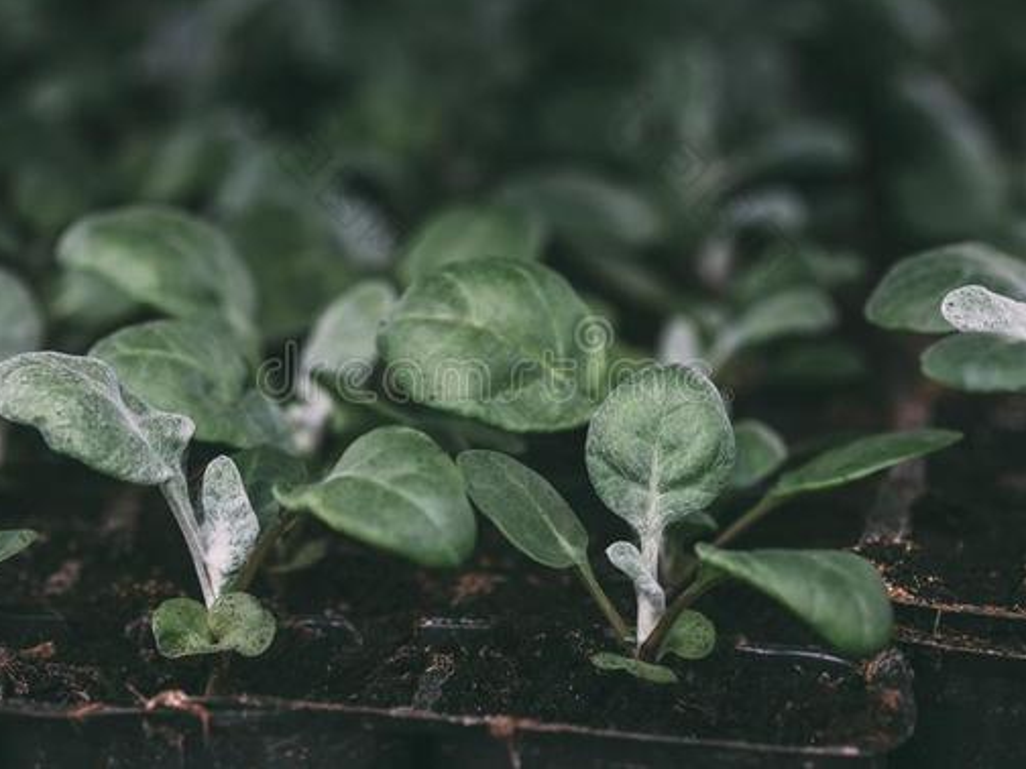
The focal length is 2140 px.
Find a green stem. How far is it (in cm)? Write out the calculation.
Location: (676, 613)
Opposite edges: (640, 660), (711, 572)
Size in pixels = sqrt((711 - 640)^2 + (660 - 572)^2) = 113 px
Real size ≈ 1.2 cm
Distance from the camera = focal length * real size / size in pixels = 2140 * 1.2 / 113 = 22.7 cm
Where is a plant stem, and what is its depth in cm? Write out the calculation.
Location: (188, 529)
Opposite edges: (172, 477), (210, 605)
Size in pixels = sqrt((210 - 172)^2 + (605 - 477)^2) = 134 px
Real size ≈ 1.5 cm
Distance from the camera = focal length * real size / size in pixels = 2140 * 1.5 / 134 = 24.0 cm
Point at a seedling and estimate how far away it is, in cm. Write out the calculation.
Location: (678, 485)
Opposite edges: (459, 464), (874, 570)
Size in pixels = sqrt((874 - 459)^2 + (570 - 464)^2) = 428 px
Real size ≈ 4.8 cm
Distance from the camera = focal length * real size / size in pixels = 2140 * 4.8 / 428 = 24.0 cm
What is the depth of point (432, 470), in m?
0.23
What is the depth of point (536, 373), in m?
0.25
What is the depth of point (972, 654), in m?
0.24
